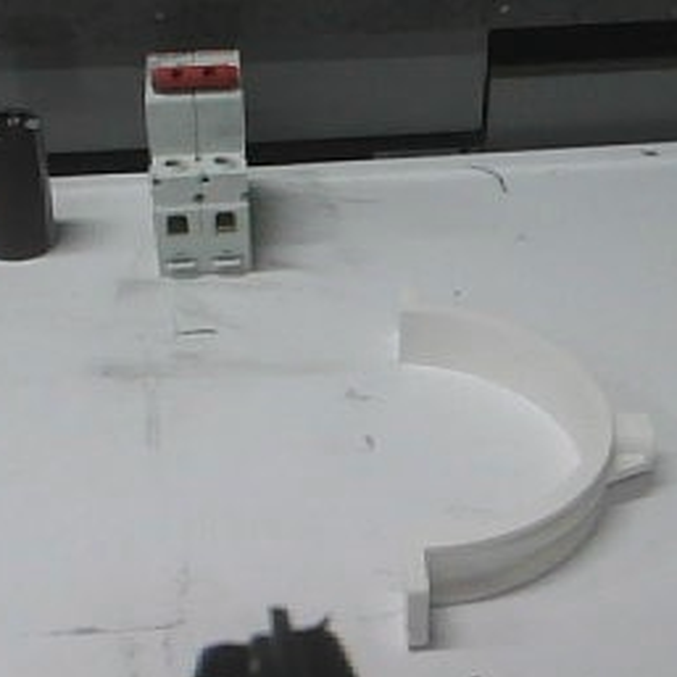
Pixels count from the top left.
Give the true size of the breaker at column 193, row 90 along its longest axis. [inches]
Around 3.1 inches.
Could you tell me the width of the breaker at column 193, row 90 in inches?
Around 1.3 inches.
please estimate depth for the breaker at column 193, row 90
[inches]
Around 18.3 inches.
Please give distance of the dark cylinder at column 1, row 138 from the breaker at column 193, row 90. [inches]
Around 2.9 inches.
